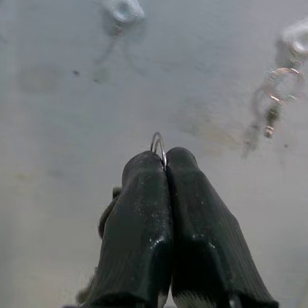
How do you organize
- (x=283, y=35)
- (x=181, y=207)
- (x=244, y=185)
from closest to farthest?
(x=181, y=207), (x=283, y=35), (x=244, y=185)

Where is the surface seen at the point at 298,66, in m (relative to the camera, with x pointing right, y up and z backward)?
(0.203, 0.123, -0.375)

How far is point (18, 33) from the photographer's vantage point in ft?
1.394

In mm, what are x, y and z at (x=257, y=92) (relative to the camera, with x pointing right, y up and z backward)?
(154, 92, -394)

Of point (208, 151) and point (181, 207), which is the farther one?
point (208, 151)

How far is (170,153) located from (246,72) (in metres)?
0.347

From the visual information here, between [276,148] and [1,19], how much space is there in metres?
0.500

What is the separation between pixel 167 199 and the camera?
6.8 centimetres

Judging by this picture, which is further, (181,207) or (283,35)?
(283,35)

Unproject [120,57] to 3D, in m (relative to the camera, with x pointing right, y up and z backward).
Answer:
(-0.054, 0.154, -0.412)

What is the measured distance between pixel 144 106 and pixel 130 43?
3.98 inches

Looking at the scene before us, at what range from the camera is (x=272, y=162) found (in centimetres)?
42.3

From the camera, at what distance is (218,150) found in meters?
0.432

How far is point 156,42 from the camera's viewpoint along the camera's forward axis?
397 mm

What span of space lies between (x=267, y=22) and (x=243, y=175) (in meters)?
0.229

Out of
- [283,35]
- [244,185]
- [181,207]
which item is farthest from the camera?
[244,185]

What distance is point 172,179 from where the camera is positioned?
75mm

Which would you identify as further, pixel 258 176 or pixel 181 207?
pixel 258 176

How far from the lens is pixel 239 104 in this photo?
405mm

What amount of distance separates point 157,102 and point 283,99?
0.188 meters

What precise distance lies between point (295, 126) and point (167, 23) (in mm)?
246

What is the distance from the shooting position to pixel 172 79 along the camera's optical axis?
0.410 m

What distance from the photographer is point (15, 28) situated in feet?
1.389
